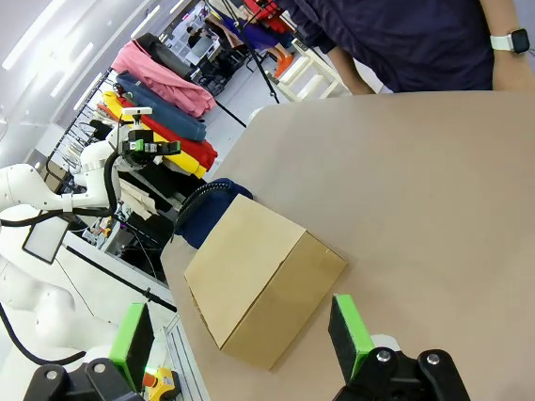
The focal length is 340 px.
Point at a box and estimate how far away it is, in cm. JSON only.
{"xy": [259, 275], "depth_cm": 41.3}
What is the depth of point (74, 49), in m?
4.11
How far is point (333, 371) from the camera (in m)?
0.34
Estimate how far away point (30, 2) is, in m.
2.16
